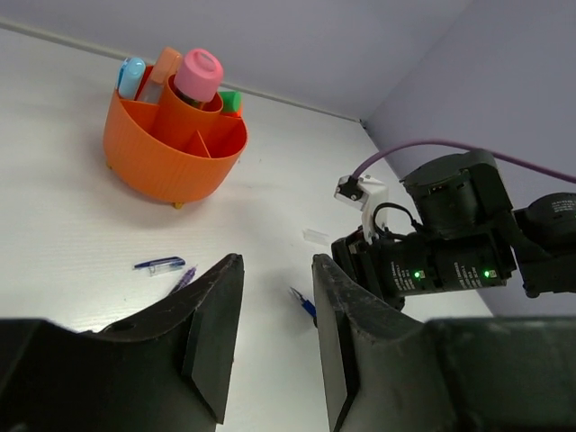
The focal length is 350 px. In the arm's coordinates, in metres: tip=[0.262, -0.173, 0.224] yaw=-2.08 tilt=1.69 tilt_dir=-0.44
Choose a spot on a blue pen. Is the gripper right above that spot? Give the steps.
Blue pen: pixel (132, 69)
Where the gripper would land: (141, 411)
Error right in the picture ≈ -0.115 m
Error up in the picture ≈ 0.229 m
Picture right, in the arm's axes = (cos(yaw), sin(yaw)) = (cos(-2.08), sin(-2.08)) = (-0.487, -0.873)
Picture up, in the arm's axes = (-sin(yaw), cos(yaw)) = (0.873, -0.487)
Move = error right · picture right + error up · picture up = -0.115 · (-0.487, -0.873) + 0.229 · (0.873, -0.487) = (0.256, -0.011) m
Goal = tip + move = (0.262, -0.173) + (0.256, -0.011) = (0.518, -0.184) m
Distance to move = √(0.256² + (-0.011)²) = 0.256 m
Lined up (within 0.02 m)? 0.256 ≥ 0.02, so no
